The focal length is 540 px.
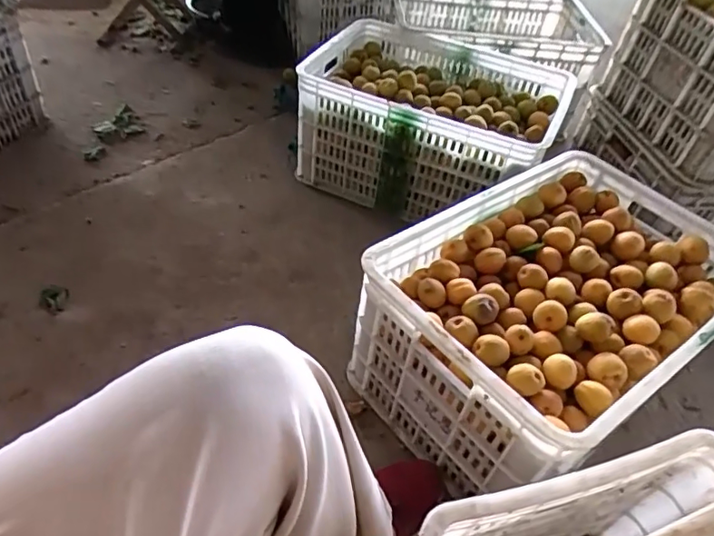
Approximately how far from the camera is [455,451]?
0.757 meters

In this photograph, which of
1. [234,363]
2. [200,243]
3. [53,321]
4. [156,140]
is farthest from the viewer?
[156,140]

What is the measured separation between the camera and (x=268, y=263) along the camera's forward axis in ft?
3.555

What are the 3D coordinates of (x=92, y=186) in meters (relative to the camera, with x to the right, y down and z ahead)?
(-0.603, -0.185, 1.193)

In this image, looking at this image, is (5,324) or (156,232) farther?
(156,232)

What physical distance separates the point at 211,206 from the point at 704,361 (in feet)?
3.319

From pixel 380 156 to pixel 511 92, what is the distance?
1.164 feet

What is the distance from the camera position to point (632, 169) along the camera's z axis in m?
1.068

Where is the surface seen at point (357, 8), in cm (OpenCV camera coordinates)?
(-0.2, -73.8, 154.4)

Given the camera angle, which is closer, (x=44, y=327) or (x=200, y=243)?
(x=44, y=327)

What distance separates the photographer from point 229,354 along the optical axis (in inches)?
13.48

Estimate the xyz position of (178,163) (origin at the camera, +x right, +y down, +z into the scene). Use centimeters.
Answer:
(-42.9, -24.9, 127.1)

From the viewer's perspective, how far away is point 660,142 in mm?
1002

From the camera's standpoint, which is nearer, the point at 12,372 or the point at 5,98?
the point at 12,372

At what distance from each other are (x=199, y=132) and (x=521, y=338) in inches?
38.51

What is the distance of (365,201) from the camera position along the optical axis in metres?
1.232

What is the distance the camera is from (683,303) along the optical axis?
0.803 metres

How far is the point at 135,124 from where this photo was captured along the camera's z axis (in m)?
1.317

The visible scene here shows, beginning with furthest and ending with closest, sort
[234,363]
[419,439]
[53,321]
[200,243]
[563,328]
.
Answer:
[200,243], [53,321], [419,439], [563,328], [234,363]

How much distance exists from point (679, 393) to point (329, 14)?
1.279 m

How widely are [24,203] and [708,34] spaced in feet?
4.255

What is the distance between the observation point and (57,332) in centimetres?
88.9

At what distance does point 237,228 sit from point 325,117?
295mm
